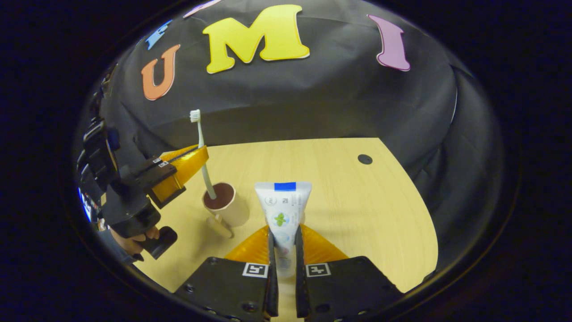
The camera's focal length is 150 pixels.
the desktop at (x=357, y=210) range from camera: 31.4 centimetres
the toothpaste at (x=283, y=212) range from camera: 12.9 centimetres
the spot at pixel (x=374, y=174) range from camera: 39.6 centimetres
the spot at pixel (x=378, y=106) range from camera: 40.4 centimetres
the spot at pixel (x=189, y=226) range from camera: 28.6 centimetres
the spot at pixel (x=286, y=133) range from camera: 53.9 centimetres
